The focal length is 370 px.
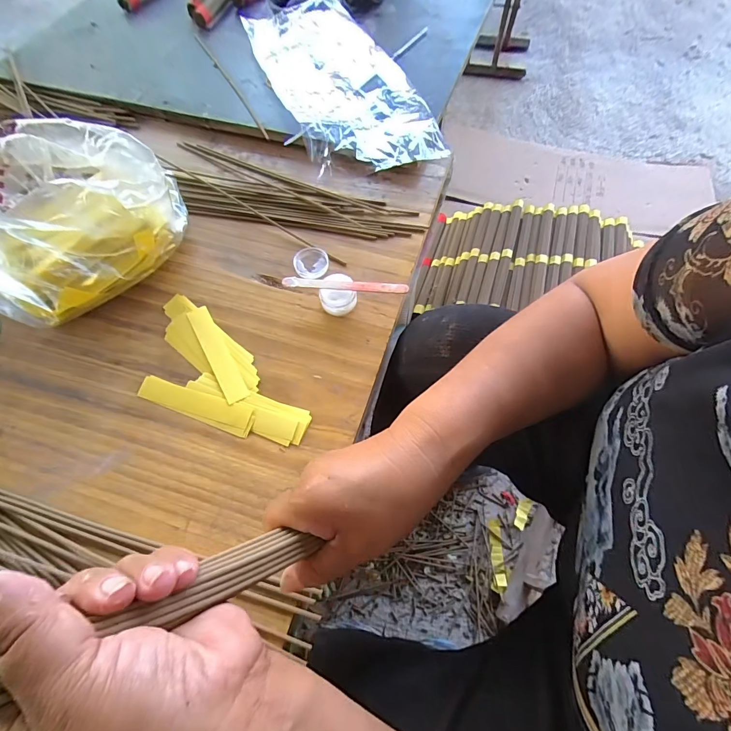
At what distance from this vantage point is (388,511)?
0.666 ft

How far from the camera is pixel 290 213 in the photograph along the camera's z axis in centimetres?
43.5

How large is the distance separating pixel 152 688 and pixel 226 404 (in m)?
0.226

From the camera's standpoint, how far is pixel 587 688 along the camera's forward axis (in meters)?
0.190

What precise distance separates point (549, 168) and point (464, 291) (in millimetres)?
576

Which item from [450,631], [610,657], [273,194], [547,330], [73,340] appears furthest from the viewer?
[450,631]

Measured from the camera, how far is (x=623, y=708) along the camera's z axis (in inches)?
6.54

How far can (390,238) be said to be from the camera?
0.420 meters

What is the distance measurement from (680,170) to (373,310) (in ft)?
3.827

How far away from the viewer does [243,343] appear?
1.210 ft

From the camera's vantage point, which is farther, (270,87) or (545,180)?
(545,180)

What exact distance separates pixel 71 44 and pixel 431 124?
0.634 meters

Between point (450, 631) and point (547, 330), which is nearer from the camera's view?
point (547, 330)

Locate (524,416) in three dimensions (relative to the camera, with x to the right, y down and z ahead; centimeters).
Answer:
(11.0, 3.5, 25.6)

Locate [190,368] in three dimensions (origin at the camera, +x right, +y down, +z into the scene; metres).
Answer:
(-0.167, 0.003, 0.356)

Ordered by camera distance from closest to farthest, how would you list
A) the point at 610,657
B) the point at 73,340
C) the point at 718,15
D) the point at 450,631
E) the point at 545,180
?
1. the point at 610,657
2. the point at 73,340
3. the point at 450,631
4. the point at 545,180
5. the point at 718,15

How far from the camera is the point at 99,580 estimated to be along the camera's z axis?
0.153 m

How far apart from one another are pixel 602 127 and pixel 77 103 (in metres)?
1.310

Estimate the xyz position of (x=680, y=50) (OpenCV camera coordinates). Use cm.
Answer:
(105.8, -105.8, 124.9)

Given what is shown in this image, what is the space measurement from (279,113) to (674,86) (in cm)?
141.7

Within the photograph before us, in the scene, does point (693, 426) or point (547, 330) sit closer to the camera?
point (693, 426)

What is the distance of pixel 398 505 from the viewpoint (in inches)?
8.07

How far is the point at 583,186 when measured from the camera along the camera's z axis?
3.301ft
